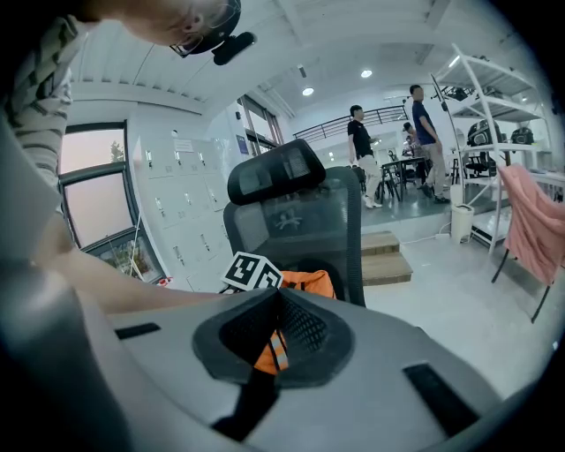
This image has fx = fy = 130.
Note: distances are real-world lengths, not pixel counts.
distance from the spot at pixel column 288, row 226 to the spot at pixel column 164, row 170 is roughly 127.1cm
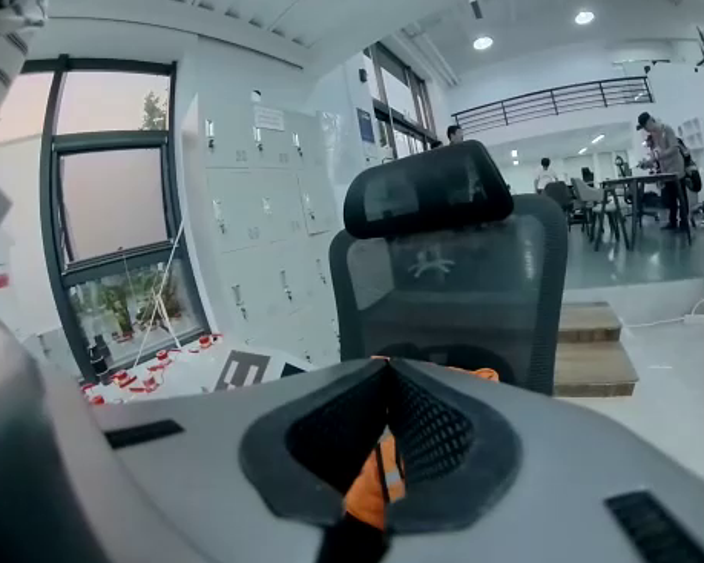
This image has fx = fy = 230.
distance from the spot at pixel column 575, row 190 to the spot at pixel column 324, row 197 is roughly 270.8cm
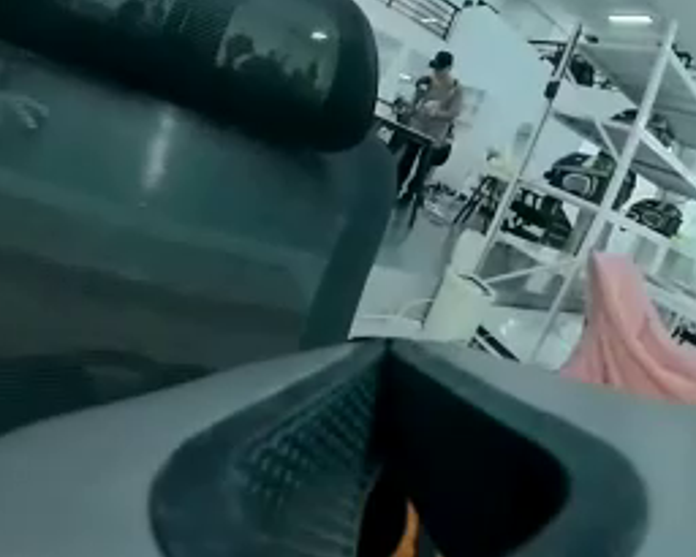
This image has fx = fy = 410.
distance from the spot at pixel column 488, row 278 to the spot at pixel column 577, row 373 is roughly 92.8cm
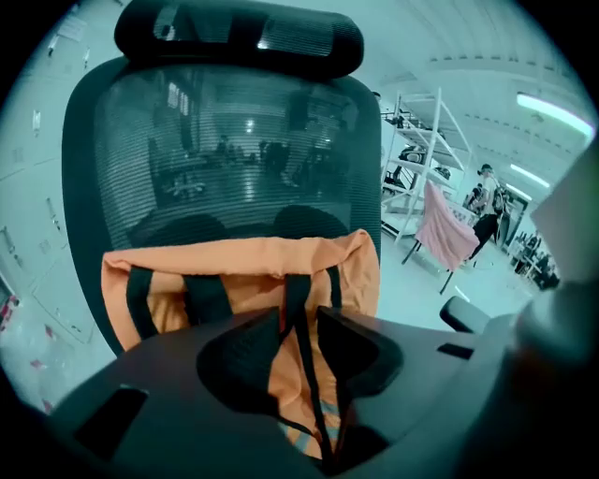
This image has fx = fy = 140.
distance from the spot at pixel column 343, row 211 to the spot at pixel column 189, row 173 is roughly 20.3cm
